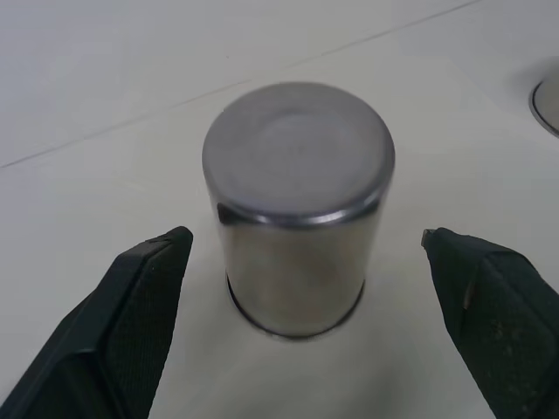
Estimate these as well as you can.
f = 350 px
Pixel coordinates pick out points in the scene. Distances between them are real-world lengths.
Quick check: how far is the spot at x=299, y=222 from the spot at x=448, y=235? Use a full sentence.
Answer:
From the spot at x=299, y=222 to the spot at x=448, y=235 it is 0.039 m.
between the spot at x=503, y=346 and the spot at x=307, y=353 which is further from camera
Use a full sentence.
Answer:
In this photo, of the spot at x=503, y=346 and the spot at x=307, y=353, the more distant one is the spot at x=307, y=353.
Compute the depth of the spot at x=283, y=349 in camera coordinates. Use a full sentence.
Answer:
Along the camera's viewing axis, the spot at x=283, y=349 is 0.126 m out.
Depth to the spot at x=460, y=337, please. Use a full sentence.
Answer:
From where the picture was taken, the spot at x=460, y=337 is about 0.079 m away.
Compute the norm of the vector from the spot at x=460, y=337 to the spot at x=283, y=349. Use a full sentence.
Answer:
A string stretched from the spot at x=460, y=337 to the spot at x=283, y=349 would measure 0.066 m.
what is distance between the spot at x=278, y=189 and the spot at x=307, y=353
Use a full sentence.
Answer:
As the crow flies, the spot at x=278, y=189 to the spot at x=307, y=353 is 0.073 m.
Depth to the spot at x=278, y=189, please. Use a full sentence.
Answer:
The spot at x=278, y=189 has a depth from the camera of 0.081 m.
